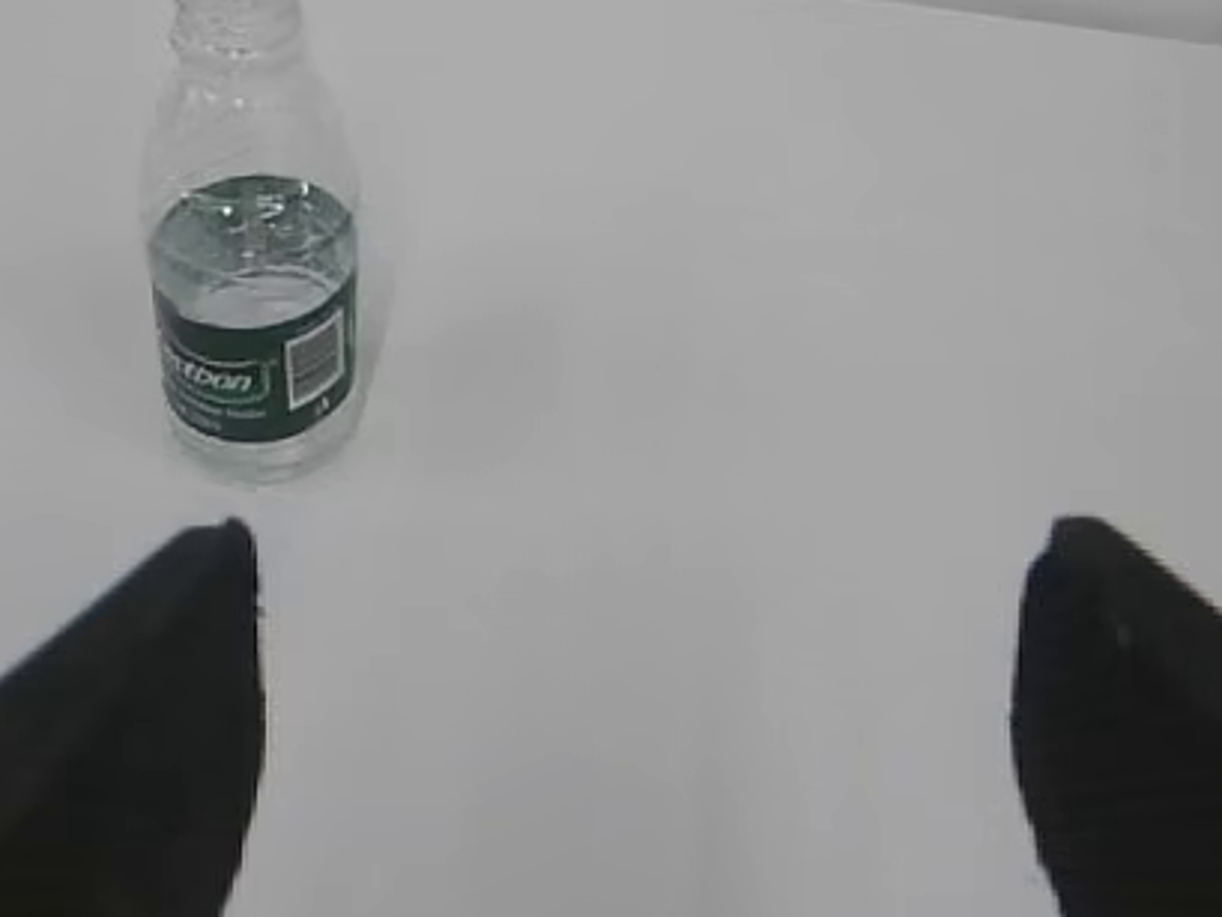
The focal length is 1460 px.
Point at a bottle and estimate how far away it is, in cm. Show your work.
Pixel: (252, 192)
Opposite edges: (141, 215), (354, 215)
Span in pixels = 354 - 141 = 213 px
Actual span ~ 5.6 cm
Depth = focal length * actual span / span in pixels = 1460 * 5.6 / 213 = 38.4 cm
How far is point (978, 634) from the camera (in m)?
0.45
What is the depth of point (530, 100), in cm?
61.0
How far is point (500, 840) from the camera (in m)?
0.39
